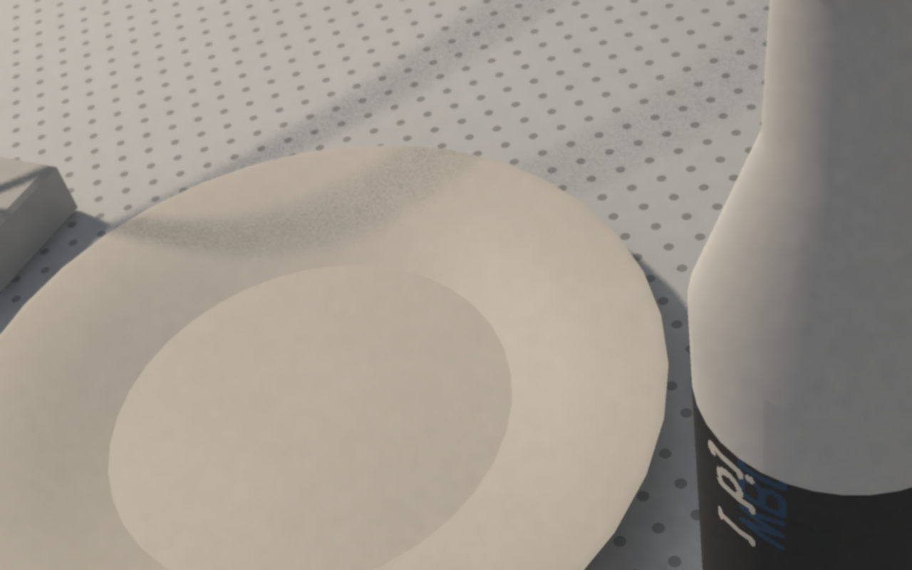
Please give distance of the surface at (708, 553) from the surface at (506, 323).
0.157 m
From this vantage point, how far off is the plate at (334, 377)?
0.422 m
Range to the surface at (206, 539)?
0.383 m
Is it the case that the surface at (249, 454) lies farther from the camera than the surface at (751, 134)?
No
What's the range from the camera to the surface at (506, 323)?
0.424 m
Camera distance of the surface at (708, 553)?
0.281 m
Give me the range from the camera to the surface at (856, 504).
0.228 m
